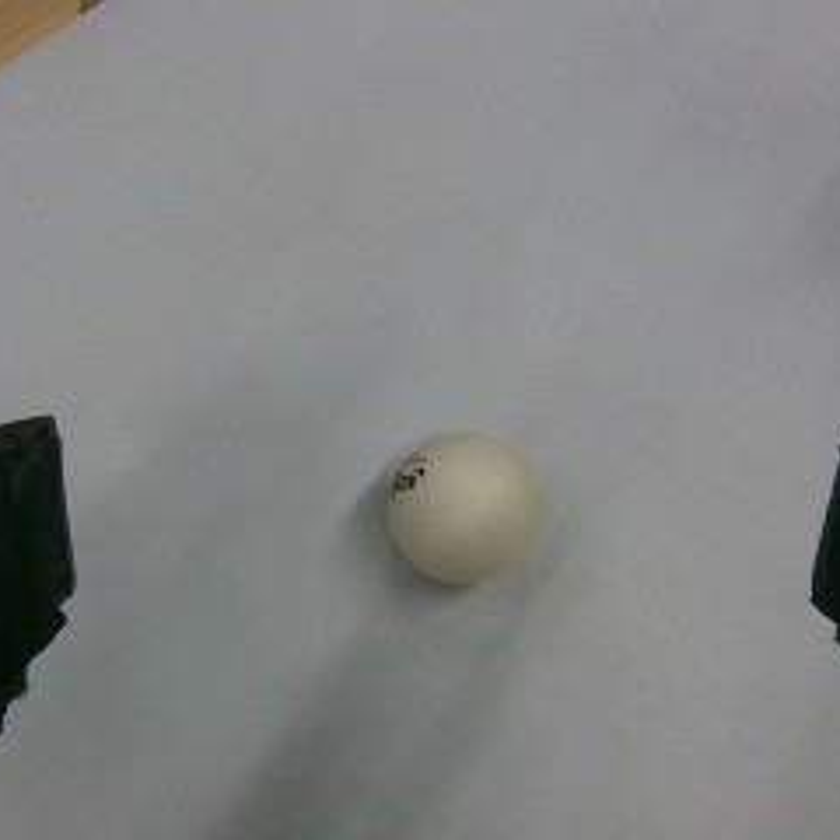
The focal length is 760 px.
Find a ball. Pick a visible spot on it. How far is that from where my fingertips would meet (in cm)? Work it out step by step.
Where the fingertips would meet: pixel (435, 470), depth ≈ 11.4 cm
Ball: pixel (463, 509), depth ≈ 18.8 cm
Ahead = object depth − fingertip depth = 18.8 − 11.4 = 7.4 cm
Right of the fingertips ≈ 1.3 cm
Down from the fingertips ≈ 1.4 cm
Straight-line distance = √(ahead² + right² + down²) = √(7.4² + 1.3² + 1.4²) = 7.6 cm
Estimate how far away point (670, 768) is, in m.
0.193
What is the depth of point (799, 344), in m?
0.258
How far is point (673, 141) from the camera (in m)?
0.303
